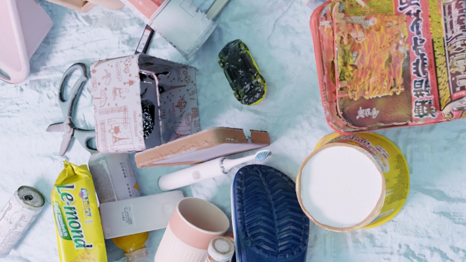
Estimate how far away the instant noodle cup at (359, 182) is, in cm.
66.5
